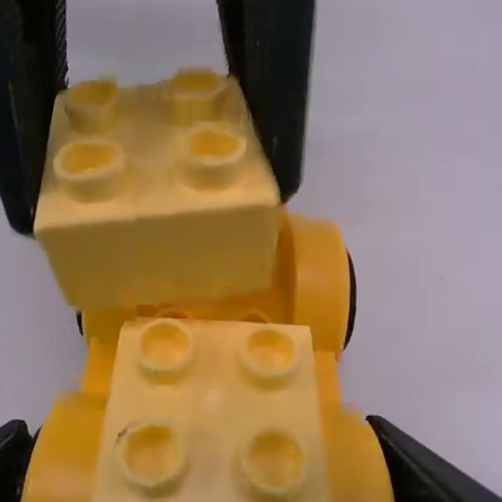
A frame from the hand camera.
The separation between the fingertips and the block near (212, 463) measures 0.03 metres.
